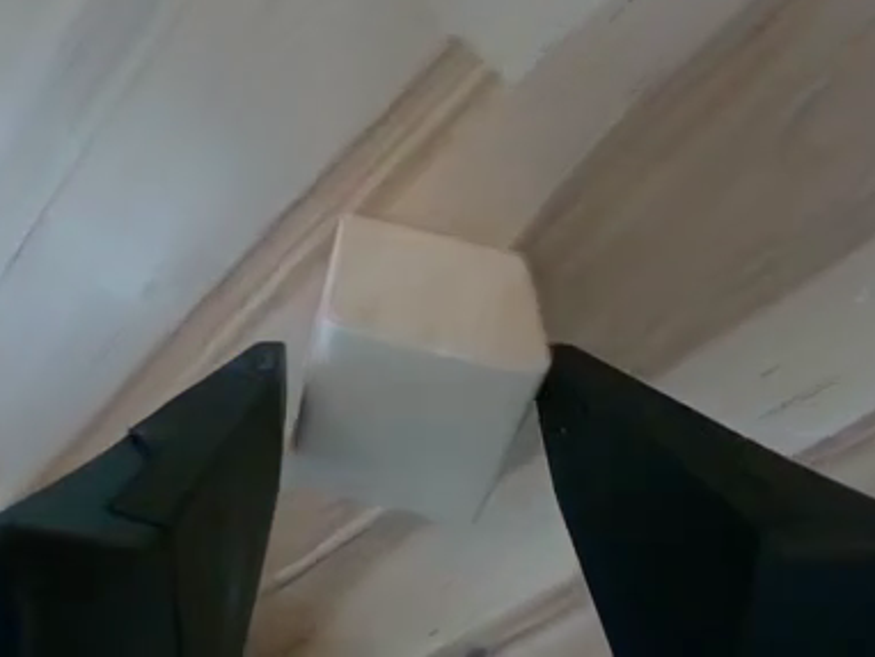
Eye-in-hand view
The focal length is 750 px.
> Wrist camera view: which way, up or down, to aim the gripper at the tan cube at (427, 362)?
up
